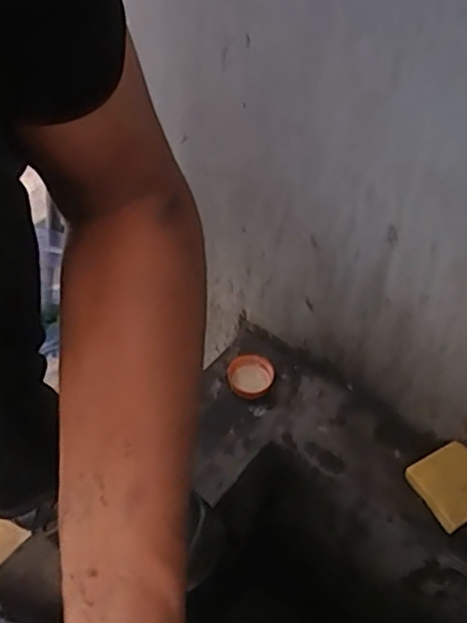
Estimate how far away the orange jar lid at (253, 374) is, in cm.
74.2
